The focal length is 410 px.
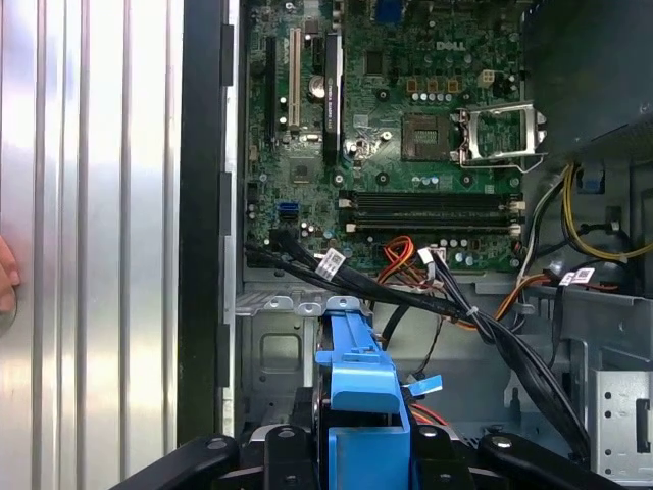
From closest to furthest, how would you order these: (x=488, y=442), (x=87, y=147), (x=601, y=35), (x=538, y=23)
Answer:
(x=488, y=442) → (x=601, y=35) → (x=538, y=23) → (x=87, y=147)

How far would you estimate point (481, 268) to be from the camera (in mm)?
361

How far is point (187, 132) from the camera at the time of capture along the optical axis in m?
0.20

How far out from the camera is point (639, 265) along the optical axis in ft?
1.16

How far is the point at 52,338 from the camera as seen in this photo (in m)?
0.37

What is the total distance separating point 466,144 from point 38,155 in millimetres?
389

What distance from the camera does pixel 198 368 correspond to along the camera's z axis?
19.7 centimetres

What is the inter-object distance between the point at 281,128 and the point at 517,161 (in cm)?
20.6

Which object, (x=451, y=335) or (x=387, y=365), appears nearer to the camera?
(x=387, y=365)

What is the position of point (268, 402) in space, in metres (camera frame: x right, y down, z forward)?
(-0.050, 0.138, 0.365)

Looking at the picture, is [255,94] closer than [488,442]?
No

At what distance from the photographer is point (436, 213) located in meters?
0.35

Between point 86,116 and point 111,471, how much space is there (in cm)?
32.7

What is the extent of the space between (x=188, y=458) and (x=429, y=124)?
1.088 feet

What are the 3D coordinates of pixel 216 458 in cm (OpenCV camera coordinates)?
(-2.6, 5.1, 9.8)

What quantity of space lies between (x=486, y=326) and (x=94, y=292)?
339mm

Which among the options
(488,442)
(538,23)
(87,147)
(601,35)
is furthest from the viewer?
(87,147)

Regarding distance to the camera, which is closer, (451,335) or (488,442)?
(488,442)

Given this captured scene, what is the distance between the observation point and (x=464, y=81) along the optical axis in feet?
1.18

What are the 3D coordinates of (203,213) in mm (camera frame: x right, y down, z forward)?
(-59, -17, 198)

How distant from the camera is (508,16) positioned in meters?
0.36

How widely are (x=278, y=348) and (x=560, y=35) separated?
34.9 cm

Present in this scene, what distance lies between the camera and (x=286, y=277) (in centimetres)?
36.5
